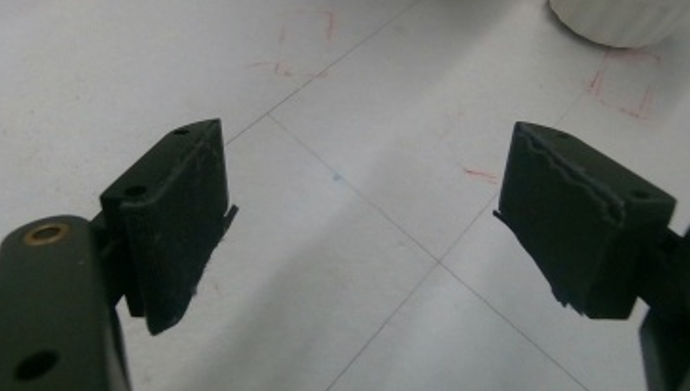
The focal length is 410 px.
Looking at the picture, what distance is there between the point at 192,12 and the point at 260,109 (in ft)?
0.233

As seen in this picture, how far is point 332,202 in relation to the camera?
0.518ft

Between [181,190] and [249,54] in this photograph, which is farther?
[249,54]

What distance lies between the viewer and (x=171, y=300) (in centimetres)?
7.8

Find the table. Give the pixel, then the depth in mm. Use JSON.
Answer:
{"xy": [78, 73], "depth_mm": 179}

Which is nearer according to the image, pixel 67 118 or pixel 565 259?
pixel 565 259

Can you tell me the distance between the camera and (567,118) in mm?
182

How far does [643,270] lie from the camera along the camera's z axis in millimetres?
76

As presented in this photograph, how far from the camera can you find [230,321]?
0.445ft

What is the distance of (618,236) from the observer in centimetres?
7.4

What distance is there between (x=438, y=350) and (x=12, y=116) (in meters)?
0.191

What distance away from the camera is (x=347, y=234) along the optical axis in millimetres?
152

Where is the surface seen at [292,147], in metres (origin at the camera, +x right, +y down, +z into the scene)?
(-0.021, -0.020, 0.168)

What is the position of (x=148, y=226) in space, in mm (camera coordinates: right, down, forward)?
(-34, 5, 71)

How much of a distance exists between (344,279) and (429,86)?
0.097m

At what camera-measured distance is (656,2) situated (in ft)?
0.565

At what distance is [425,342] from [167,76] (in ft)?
0.502

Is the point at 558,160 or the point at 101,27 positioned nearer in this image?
the point at 558,160
